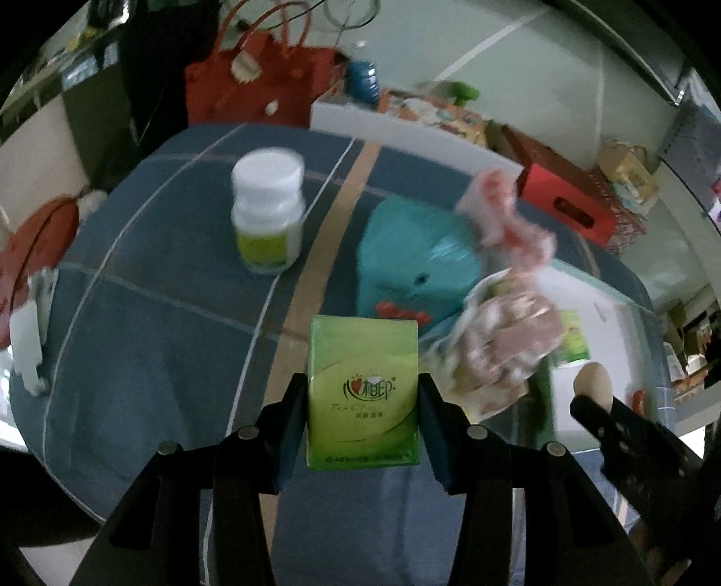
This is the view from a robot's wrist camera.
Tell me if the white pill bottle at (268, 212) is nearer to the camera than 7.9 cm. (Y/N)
N

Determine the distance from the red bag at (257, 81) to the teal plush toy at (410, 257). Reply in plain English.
My estimate is 49.7 cm.

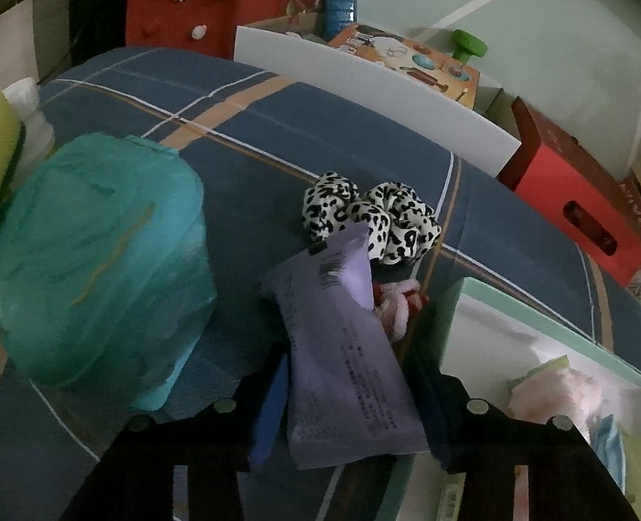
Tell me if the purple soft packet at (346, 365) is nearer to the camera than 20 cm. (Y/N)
Y

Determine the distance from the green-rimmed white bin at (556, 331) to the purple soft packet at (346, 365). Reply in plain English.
My estimate is 15.6 cm.

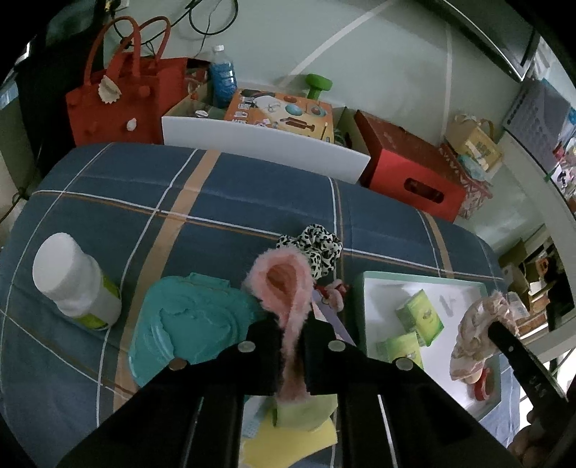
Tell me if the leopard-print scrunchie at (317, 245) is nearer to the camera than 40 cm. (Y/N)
Y

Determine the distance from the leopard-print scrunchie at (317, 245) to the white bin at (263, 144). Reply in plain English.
My estimate is 22.3 cm.

